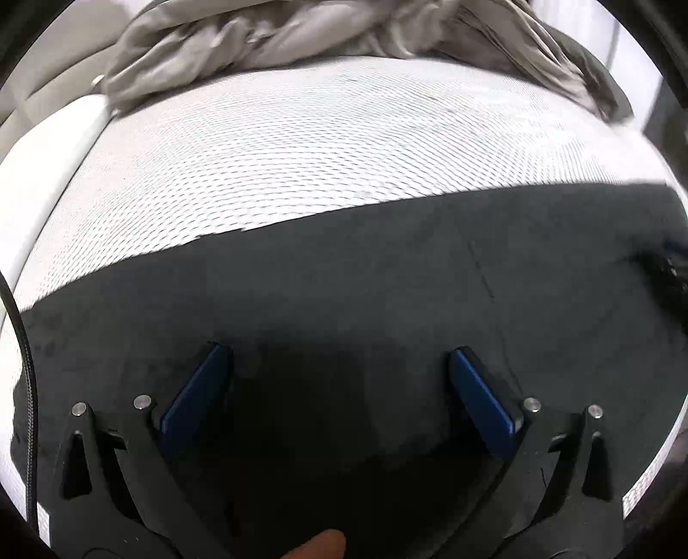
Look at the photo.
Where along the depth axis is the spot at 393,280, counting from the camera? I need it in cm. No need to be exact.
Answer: Roughly 19 cm.
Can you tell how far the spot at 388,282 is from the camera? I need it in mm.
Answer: Roughly 190 mm.
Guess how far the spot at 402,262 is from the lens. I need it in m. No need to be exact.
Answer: Roughly 0.20 m.
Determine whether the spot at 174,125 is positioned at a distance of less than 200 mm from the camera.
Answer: No.
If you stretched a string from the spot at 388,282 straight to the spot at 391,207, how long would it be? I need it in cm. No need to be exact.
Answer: Roughly 7 cm.
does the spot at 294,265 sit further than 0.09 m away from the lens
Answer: Yes.
